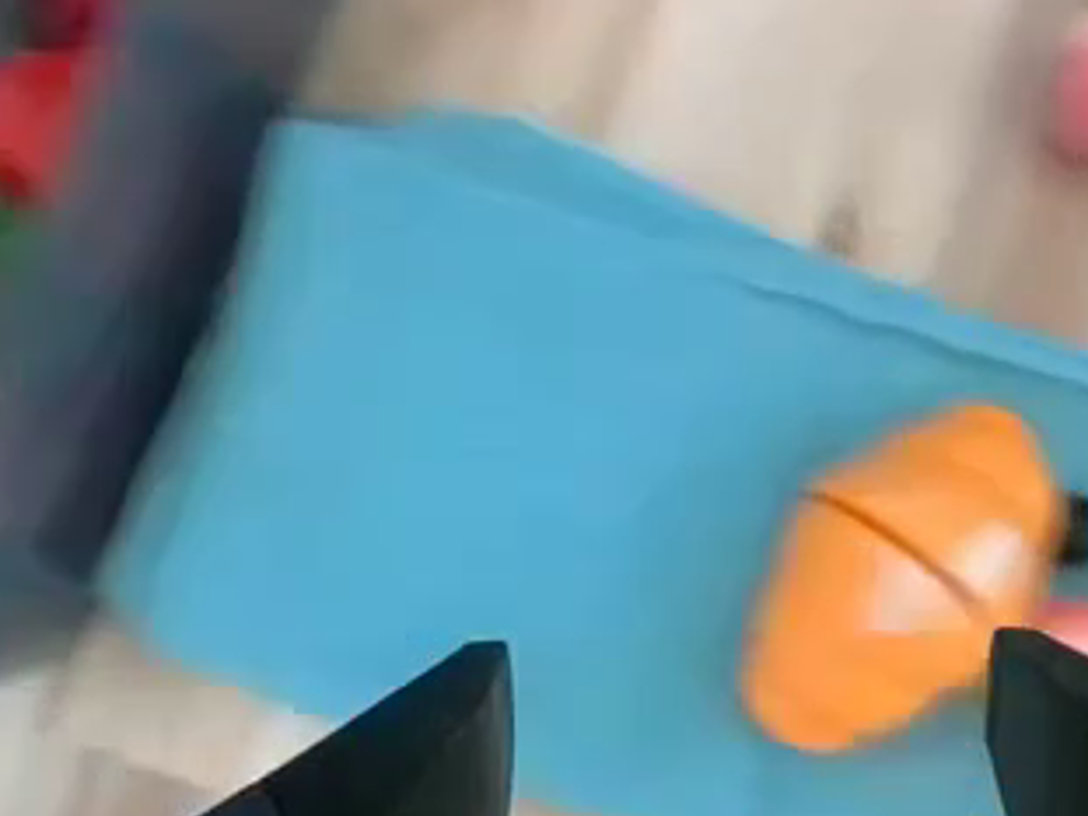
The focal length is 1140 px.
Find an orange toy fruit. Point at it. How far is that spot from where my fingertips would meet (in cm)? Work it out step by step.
Where the fingertips would meet: pixel (746, 686), depth: about 11.0 cm
Orange toy fruit: pixel (928, 527), depth: about 19.0 cm
Forward = object depth - fingertip depth = 19.0 - 11.0 = 8.0 cm
Right of the fingertips: about 3.8 cm
Down from the fingertips: about -1.2 cm
Distance = sqrt(forward^2 + right^2 + down^2) = sqrt(8.0^2 + 3.8^2 + (-1.2)^2) = 8.9 cm
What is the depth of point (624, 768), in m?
0.216
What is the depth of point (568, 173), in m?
0.218
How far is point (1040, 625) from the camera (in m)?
0.201
